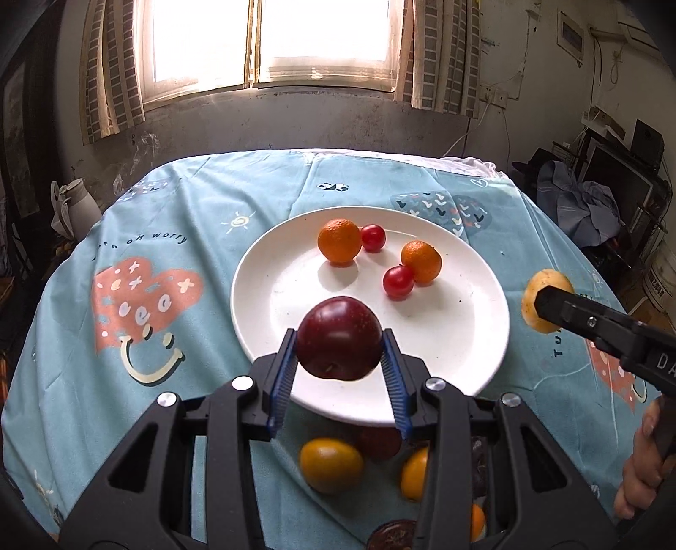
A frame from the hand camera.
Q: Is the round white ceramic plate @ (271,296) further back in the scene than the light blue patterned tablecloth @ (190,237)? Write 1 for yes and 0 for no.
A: 0
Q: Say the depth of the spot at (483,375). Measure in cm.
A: Roughly 15.9 centimetres.
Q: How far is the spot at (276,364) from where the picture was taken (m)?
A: Roughly 0.090 metres.
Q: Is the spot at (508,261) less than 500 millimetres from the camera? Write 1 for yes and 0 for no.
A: 1
